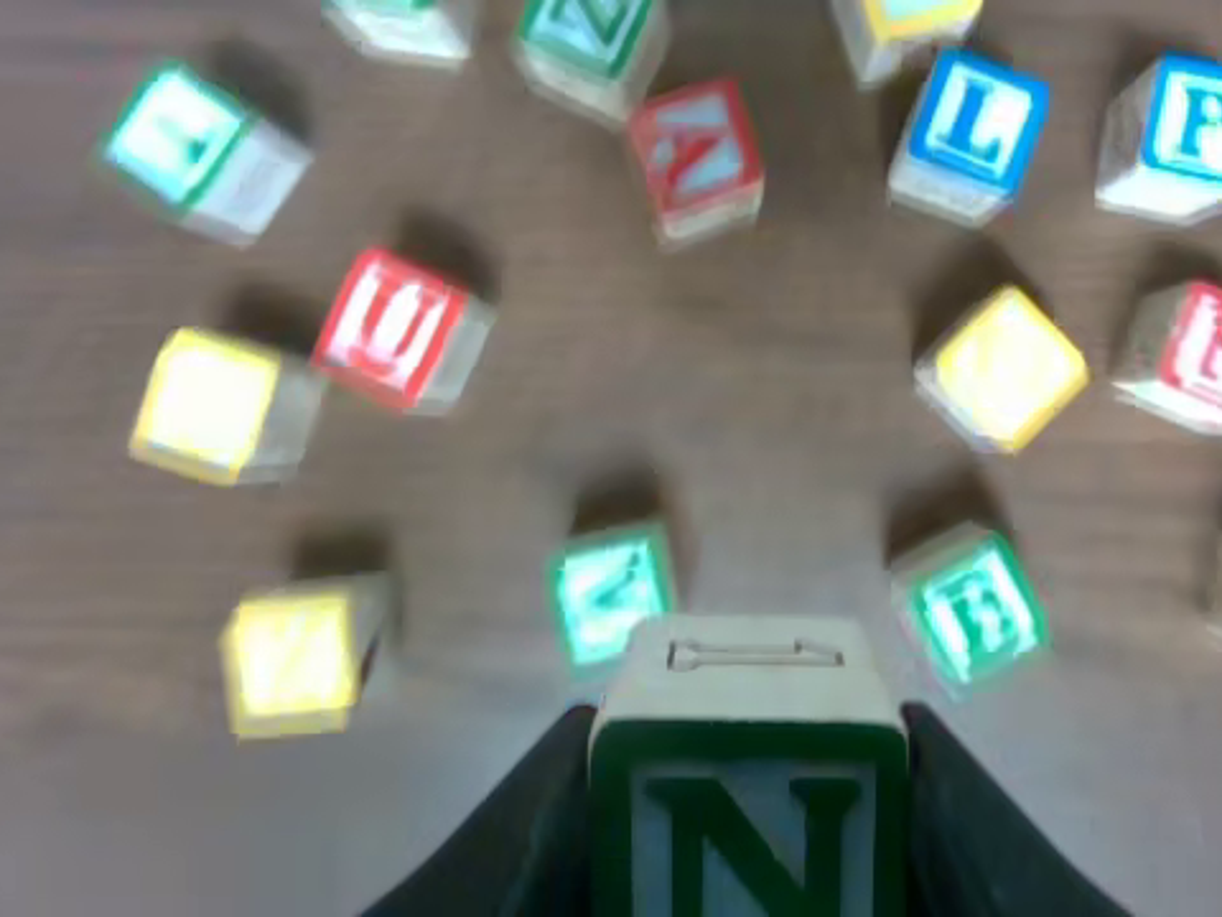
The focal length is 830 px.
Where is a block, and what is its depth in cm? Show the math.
Position in the image: (747, 760)
Endpoints: (589, 765), (907, 765)
Size in pixels = 907 - 589 = 318 px
Physical size ≈ 2.8 cm
Depth = focal length * physical size / size in pixels = 830 * 2.8 / 318 = 7.3 cm
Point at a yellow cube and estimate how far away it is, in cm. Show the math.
Position in the image: (1001, 373)
Endpoints: (954, 326), (1048, 419)
Size in pixels = sqrt((1048 - 954)^2 + (419 - 326)^2) = 132 px
Physical size ≈ 3.5 cm
Depth = focal length * physical size / size in pixels = 830 * 3.5 / 132 = 22.0 cm
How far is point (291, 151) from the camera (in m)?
0.232
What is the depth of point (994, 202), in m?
0.223
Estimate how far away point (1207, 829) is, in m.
0.252
